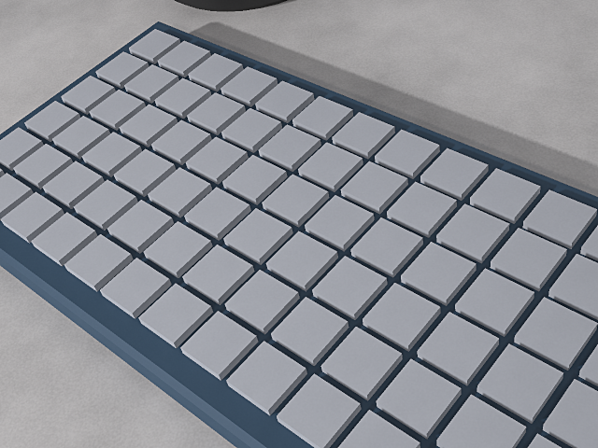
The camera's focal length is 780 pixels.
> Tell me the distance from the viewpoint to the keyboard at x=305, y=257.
24.5 cm.
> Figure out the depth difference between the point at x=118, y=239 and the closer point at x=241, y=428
5.5 cm.
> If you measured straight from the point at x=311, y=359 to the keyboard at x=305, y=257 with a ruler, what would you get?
3.8 cm.
